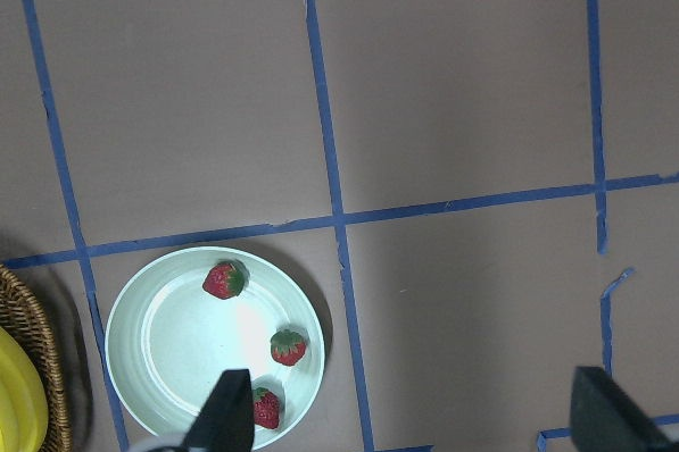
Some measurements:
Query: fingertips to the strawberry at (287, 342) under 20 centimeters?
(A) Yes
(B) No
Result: (B) No
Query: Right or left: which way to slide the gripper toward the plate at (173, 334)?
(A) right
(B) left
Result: (B) left
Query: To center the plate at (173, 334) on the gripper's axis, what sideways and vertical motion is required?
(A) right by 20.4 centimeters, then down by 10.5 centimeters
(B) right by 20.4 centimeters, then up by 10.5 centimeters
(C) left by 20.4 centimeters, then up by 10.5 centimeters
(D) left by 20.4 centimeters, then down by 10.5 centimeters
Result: (D) left by 20.4 centimeters, then down by 10.5 centimeters
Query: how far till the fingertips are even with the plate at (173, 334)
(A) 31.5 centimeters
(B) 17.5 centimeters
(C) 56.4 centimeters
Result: (A) 31.5 centimeters
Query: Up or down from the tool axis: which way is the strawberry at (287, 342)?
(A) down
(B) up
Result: (A) down
